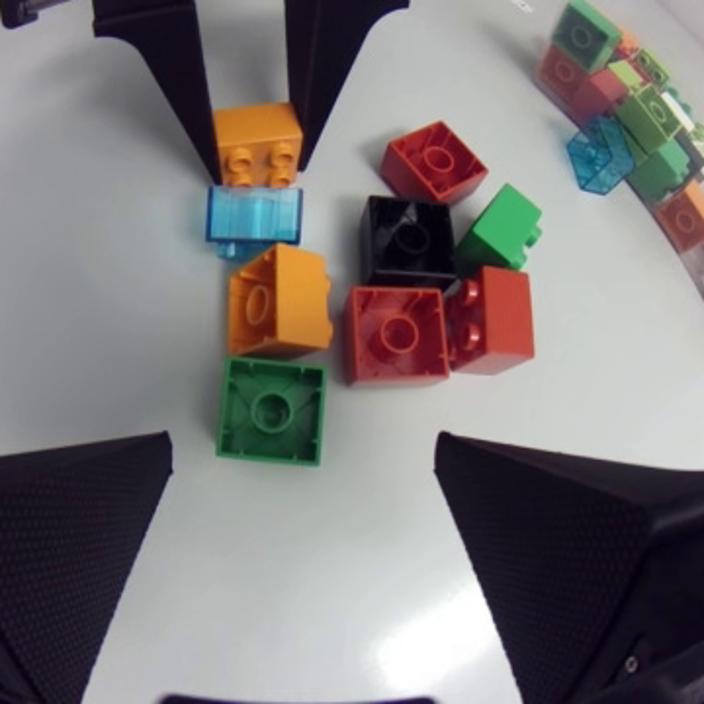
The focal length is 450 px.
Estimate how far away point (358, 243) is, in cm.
17.7
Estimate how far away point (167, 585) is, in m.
0.14
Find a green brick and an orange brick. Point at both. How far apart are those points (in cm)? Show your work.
Green brick: pixel (272, 390), depth ≈ 13.6 cm
Orange brick: pixel (255, 128), depth ≈ 15.4 cm
Difference across the image ≈ 9.4 cm
Depth difference = 15.4 − 13.6 = 1.8 cm
Total distance = √(difference across the image² + depth difference²) = √(9.4² + 1.8²) = 9.6 cm
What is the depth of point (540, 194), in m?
0.20
